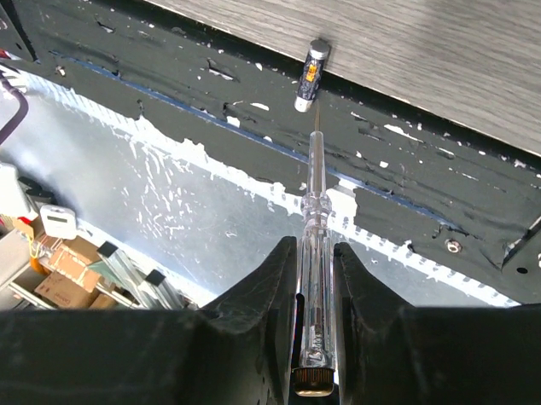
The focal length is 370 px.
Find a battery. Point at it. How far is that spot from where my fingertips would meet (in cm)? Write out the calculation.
Where the fingertips would meet: at (315, 243), depth ≈ 14.9 cm
Battery: at (319, 49), depth ≈ 18.6 cm
Forward = object depth - fingertip depth = 18.6 - 14.9 = 3.7 cm
Right of the fingertips ≈ 0.1 cm
Down from the fingertips ≈ -9.4 cm
Straight-line distance = √(forward² + right² + down²) = √(3.7² + 0.1² + (-9.4)²) = 10.1 cm
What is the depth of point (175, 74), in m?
0.261
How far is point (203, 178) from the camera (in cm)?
34.3
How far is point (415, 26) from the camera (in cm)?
16.1
